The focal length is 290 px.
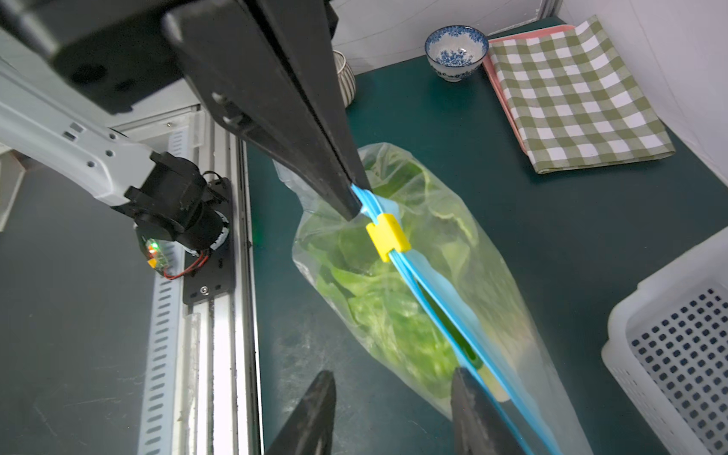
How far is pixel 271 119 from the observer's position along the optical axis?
0.097 meters

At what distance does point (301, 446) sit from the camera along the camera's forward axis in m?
0.073

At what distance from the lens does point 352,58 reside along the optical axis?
24.71 inches

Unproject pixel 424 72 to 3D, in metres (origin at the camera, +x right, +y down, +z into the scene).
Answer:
(0.134, -0.315, 0.613)

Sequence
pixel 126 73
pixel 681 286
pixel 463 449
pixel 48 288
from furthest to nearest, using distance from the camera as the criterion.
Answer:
pixel 48 288 → pixel 681 286 → pixel 126 73 → pixel 463 449

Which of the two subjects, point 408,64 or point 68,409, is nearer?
point 68,409

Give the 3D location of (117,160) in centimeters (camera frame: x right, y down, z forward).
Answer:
(-25.6, -6.6, 32.6)

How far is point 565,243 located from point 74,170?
23.35 inches

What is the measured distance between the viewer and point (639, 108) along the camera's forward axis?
464 millimetres

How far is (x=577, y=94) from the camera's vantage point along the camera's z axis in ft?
1.681

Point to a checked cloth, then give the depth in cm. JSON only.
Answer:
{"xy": [576, 101], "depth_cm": 50.4}

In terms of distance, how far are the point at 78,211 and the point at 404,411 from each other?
64.7 cm

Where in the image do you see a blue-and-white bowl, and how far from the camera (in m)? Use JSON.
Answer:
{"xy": [456, 52], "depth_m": 0.572}

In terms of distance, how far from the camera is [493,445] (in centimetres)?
5.9

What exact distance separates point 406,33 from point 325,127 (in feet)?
2.045

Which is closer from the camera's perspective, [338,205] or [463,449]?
[463,449]

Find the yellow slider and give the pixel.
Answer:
[389,237]

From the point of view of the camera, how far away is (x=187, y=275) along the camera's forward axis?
0.458m

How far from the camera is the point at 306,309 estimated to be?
419 mm

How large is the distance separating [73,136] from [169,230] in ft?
0.405
